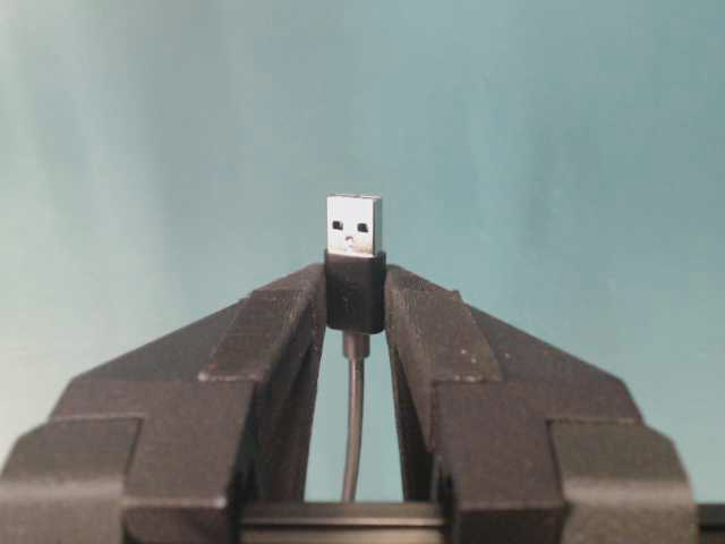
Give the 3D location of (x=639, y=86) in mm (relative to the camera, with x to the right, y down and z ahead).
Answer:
(75, -52, 196)

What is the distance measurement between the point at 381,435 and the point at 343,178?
0.08m

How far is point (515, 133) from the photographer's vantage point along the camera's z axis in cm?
20.3

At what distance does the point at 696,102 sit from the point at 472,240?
0.225 ft

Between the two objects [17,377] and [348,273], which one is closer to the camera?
[348,273]

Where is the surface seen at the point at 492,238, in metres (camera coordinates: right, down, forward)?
(0.038, -0.012, 0.208)

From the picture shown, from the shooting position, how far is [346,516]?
69 mm

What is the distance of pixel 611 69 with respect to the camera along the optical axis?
0.645 ft

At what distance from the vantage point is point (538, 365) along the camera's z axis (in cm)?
8.6

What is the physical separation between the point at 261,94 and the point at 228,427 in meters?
0.16

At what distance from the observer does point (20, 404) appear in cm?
24.2

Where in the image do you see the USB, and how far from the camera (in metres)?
(354, 227), 0.153 metres

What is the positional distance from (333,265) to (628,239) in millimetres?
93

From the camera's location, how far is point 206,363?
85 mm

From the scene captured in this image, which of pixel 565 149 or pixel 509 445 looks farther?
pixel 565 149

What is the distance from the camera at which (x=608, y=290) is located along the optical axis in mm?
205

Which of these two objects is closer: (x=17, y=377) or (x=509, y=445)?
(x=509, y=445)

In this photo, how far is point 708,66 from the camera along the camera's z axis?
0.19m
